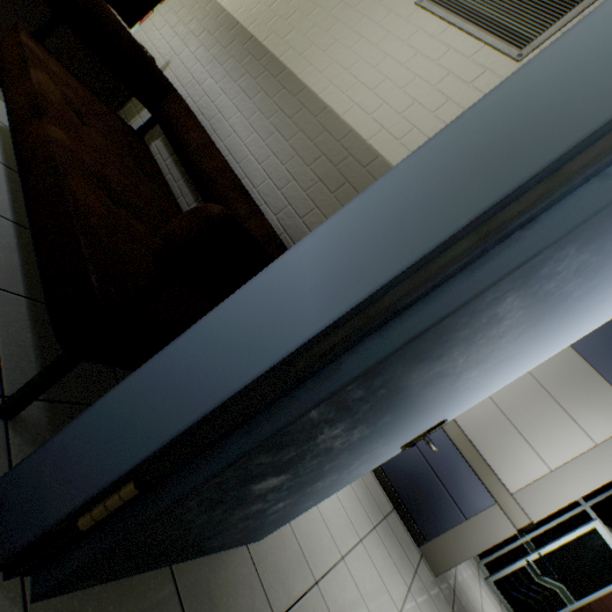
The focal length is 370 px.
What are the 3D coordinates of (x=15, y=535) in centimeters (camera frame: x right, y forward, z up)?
(-69, 84, -55)

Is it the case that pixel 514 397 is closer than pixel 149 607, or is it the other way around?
pixel 149 607

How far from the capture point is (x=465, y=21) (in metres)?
1.92

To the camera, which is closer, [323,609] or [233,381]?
[233,381]

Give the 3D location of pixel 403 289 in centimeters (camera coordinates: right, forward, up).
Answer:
(19, 72, 3)

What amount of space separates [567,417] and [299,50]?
167 inches

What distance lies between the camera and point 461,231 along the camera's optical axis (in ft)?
2.26

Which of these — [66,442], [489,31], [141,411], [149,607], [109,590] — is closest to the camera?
[141,411]

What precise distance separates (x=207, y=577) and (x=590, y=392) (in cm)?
421

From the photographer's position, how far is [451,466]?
13.7ft

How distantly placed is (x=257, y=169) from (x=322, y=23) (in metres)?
1.05

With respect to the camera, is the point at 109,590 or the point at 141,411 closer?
the point at 141,411

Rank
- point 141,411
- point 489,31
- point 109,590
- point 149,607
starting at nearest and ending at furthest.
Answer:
point 141,411, point 109,590, point 149,607, point 489,31

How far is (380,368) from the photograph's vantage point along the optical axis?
750 mm

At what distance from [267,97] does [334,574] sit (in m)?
2.94

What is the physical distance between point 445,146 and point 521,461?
14.0 feet

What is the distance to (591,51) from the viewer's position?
69 cm

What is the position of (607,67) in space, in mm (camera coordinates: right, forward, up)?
(520, 674, 410)

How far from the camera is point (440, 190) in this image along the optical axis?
72 cm

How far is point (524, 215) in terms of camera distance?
0.70 metres

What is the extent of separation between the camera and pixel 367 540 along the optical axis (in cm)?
296

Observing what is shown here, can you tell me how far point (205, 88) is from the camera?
8.55 feet

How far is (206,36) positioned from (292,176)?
1669 millimetres
